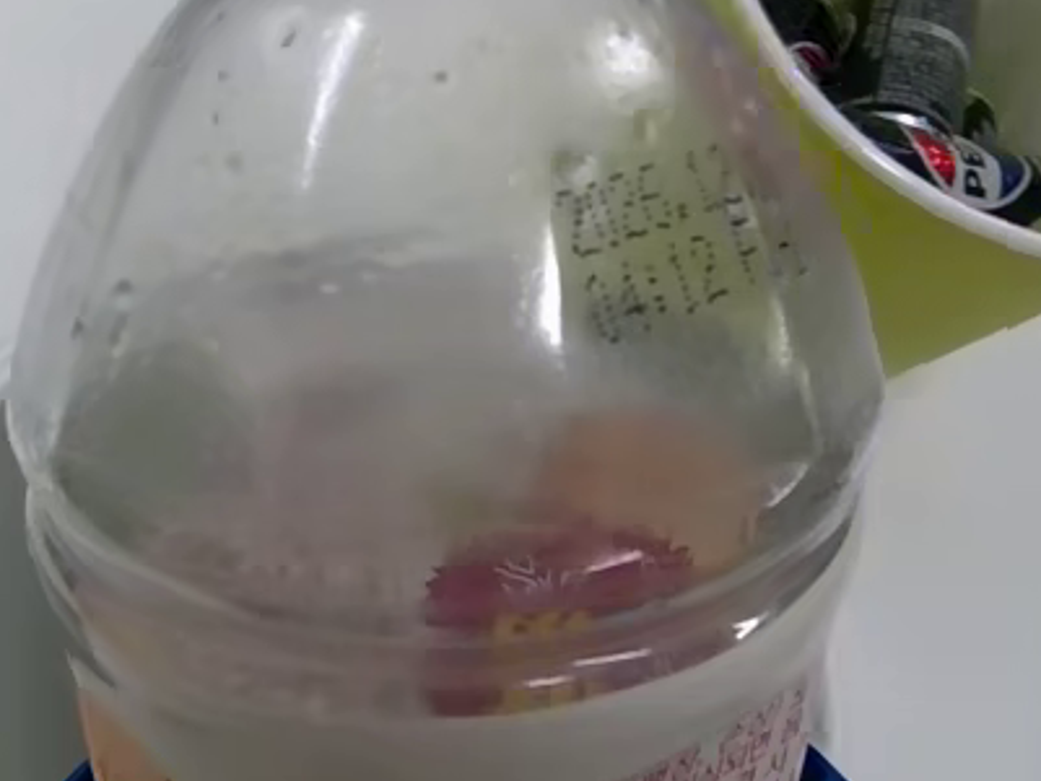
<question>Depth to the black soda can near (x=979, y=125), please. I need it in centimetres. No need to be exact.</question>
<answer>Roughly 41 centimetres.</answer>
